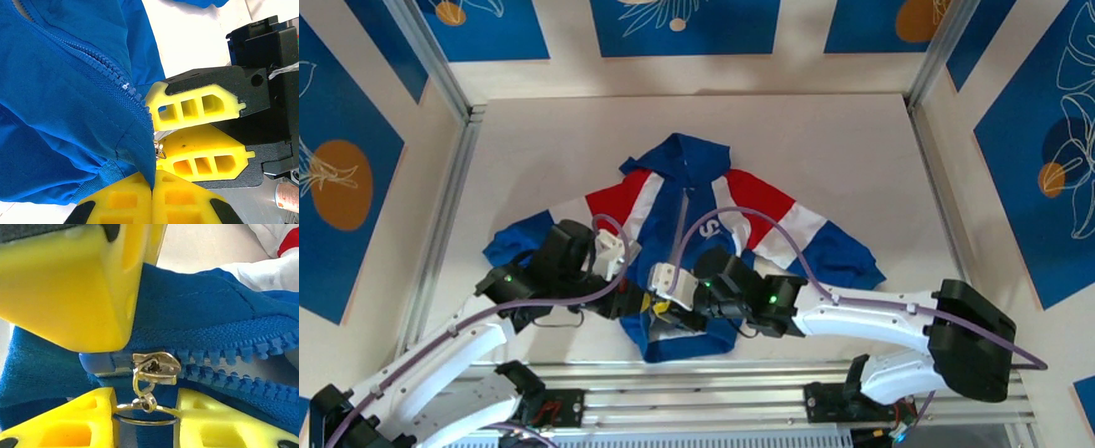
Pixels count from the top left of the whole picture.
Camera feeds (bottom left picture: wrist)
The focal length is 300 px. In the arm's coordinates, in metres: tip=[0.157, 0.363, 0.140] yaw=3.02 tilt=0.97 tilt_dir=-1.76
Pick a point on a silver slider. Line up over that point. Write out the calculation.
Silver slider: at (156, 366)
Spot straight below the gripper: (147, 406)
Offset right in the picture ≈ 0.000 m
Offset up in the picture ≈ 0.007 m
Picture right, in the arm's axes = (cos(yaw), sin(yaw)) = (cos(3.02), sin(3.02)) = (-0.993, 0.121)
Picture up, in the arm's axes = (-sin(yaw), cos(yaw)) = (-0.121, -0.993)
Move = offset right × picture right + offset up × picture up = 0.000 × (-0.993, 0.121) + 0.007 × (-0.121, -0.993) = (-0.001, -0.007) m
Goal = tip + move = (0.157, 0.363) + (-0.001, -0.007) = (0.156, 0.356) m
Distance to move = √((-0.001)² + (-0.007)²) = 0.007 m
Lined up before the move (within 0.02 m)? 0.007 < 0.02, so yes
